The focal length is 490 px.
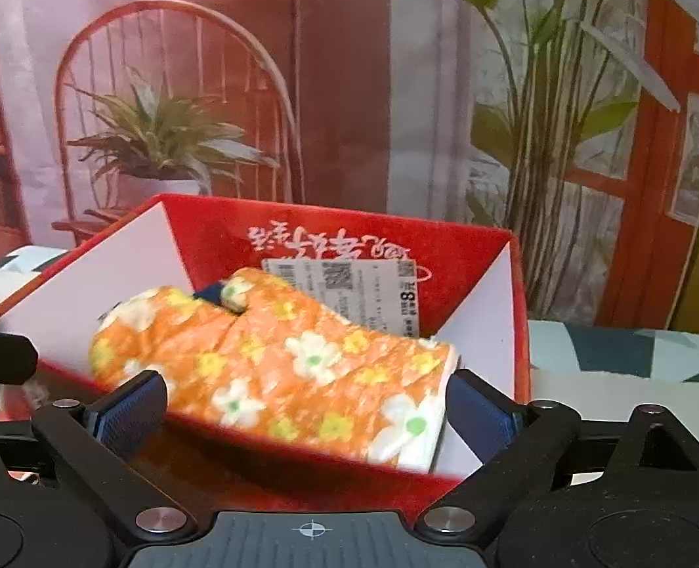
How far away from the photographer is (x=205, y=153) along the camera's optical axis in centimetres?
61.7

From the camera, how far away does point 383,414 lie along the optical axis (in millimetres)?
266

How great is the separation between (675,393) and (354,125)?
0.451 meters

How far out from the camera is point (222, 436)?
0.621 feet

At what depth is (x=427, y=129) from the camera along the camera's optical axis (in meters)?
0.533

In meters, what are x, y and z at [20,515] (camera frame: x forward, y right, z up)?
(0.048, -0.042, -0.031)

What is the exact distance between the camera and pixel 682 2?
0.367 metres

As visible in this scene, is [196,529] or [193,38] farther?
[193,38]

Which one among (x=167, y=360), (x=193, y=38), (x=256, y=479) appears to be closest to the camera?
(x=256, y=479)

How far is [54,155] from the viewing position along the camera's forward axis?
681 millimetres

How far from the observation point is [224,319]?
29.1 centimetres

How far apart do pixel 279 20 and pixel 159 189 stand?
30.6 cm

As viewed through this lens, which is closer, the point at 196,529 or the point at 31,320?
the point at 196,529

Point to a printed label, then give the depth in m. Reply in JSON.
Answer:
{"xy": [369, 282], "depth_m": 0.396}

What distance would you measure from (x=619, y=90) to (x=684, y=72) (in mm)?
87

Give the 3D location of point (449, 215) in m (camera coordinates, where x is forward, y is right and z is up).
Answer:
(0.581, 0.121, 0.082)

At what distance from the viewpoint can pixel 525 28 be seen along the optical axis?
0.442 metres

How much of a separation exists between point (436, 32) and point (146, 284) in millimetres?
390
